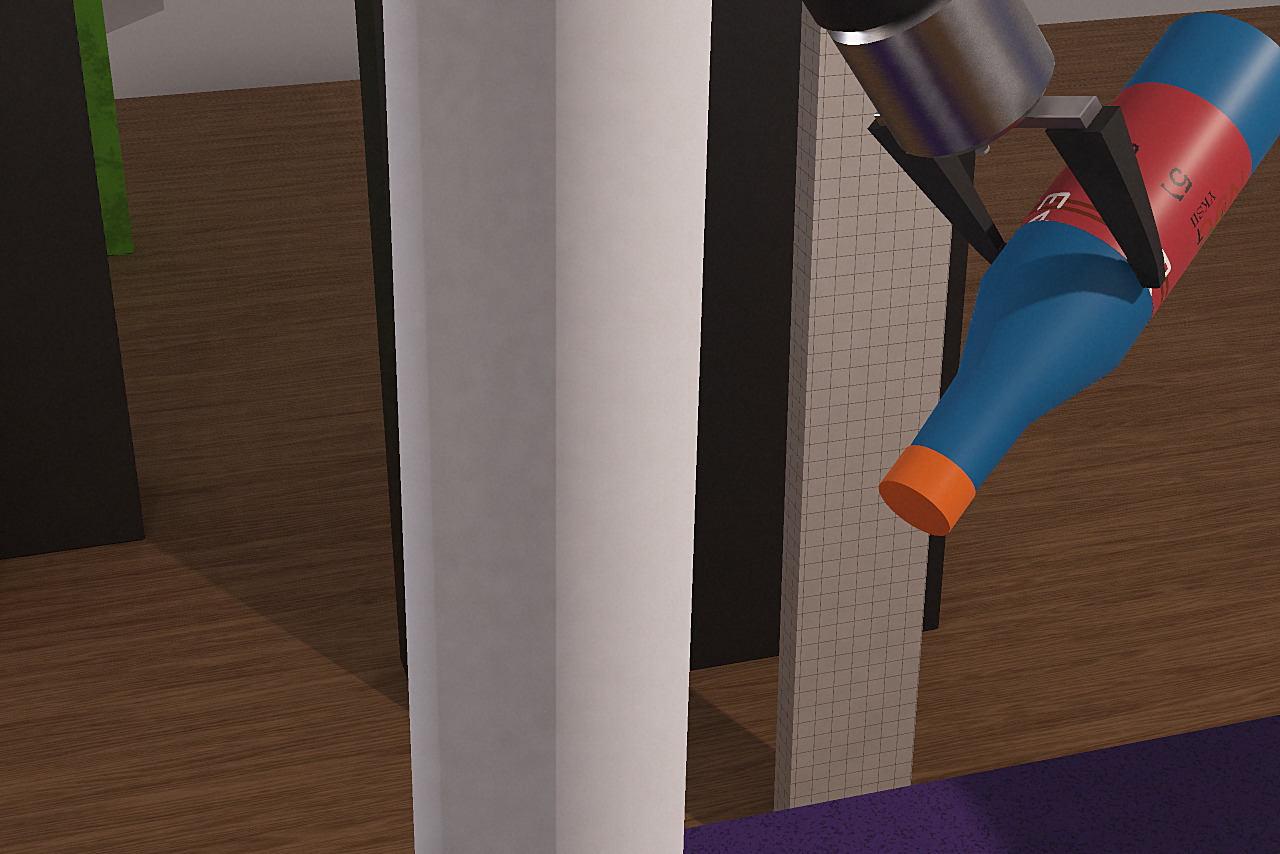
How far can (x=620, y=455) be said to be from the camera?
1.339 feet

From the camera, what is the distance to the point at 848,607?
6.282 ft

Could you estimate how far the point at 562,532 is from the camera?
1.349 feet

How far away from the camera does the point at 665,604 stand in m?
0.435

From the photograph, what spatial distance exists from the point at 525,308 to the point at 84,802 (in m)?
1.949

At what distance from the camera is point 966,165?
7.287 ft

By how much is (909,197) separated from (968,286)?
1925mm

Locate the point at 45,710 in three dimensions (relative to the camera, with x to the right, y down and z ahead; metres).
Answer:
(-0.742, 0.354, 2.347)

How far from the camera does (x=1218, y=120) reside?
0.704m

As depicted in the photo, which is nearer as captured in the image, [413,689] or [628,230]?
[628,230]

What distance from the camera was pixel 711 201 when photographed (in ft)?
7.039

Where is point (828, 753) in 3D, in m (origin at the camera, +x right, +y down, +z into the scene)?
(0.200, 0.346, 1.989)

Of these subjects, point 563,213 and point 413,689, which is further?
point 413,689

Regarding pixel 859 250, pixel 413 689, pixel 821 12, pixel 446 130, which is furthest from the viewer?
pixel 859 250

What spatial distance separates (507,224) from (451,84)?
0.099 feet

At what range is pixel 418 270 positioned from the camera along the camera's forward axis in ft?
1.308

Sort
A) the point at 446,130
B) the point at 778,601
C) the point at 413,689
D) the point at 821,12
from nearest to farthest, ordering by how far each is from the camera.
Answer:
the point at 446,130, the point at 413,689, the point at 821,12, the point at 778,601

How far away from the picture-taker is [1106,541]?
2724 millimetres

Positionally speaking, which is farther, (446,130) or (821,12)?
(821,12)

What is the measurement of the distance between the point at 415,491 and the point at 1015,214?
3.693 m

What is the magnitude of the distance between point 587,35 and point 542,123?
20mm

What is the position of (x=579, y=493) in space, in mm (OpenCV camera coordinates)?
(-13, 14, 409)

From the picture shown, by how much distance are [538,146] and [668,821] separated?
0.589 feet
